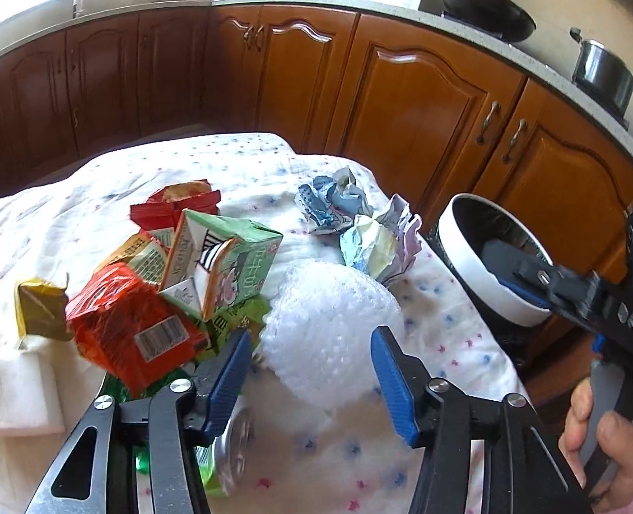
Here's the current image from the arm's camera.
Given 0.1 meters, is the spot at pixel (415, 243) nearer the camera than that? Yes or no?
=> no
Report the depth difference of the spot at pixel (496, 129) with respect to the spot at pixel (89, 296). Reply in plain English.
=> My estimate is 0.341 meters.
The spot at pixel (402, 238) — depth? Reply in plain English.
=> Approximately 0.200 meters.
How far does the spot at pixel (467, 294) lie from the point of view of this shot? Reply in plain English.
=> 0.236 meters or so.
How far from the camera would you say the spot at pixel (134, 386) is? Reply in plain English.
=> Somewhere near 0.093 meters.
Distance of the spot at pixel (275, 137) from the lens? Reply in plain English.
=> It's roughly 0.512 meters from the lens.
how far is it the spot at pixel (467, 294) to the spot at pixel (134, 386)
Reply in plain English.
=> My estimate is 0.266 meters.
